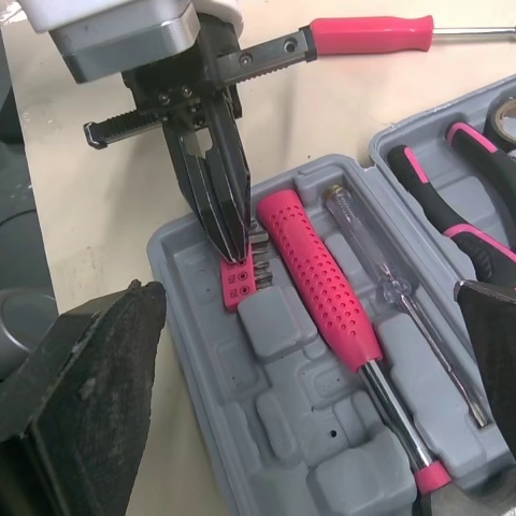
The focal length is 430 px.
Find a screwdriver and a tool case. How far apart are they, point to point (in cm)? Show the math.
Screwdriver: pixel (337, 311), depth: about 18.3 cm
Tool case: pixel (298, 440), depth: about 16.6 cm
Offset across the image: about 5.2 cm
Depth offset = 18.3 - 16.6 = 1.7 cm
Straight-line distance = sqrt(offset across the image^2 + depth offset^2) = sqrt(5.2^2 + 1.7^2) = 5.5 cm
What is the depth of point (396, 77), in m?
0.280
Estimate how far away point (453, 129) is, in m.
0.234
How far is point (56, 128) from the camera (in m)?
0.301
